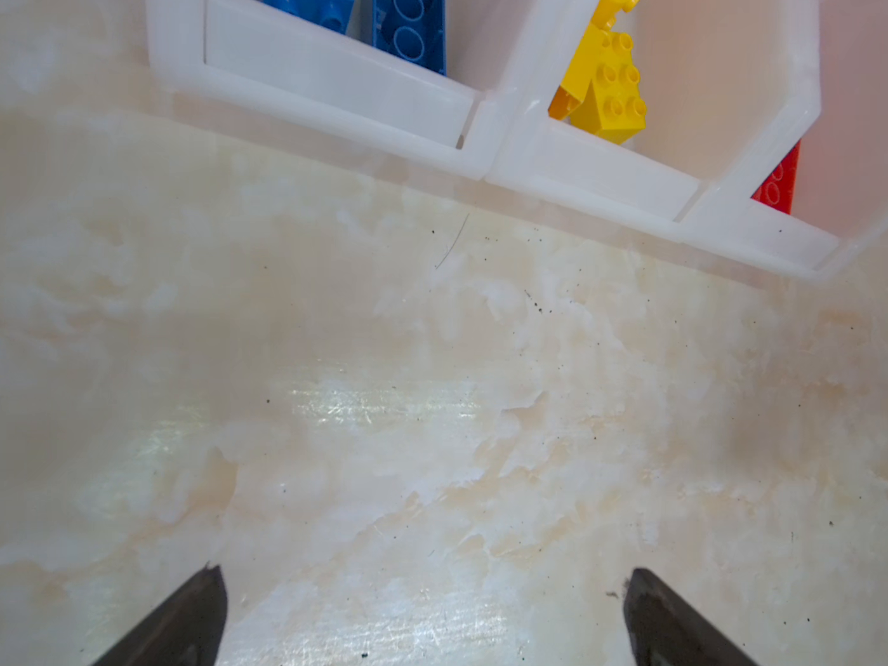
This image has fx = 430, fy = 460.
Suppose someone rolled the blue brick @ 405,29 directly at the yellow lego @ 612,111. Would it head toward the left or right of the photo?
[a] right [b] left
a
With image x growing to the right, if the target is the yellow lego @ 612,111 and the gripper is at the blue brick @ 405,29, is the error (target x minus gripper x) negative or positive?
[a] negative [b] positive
b
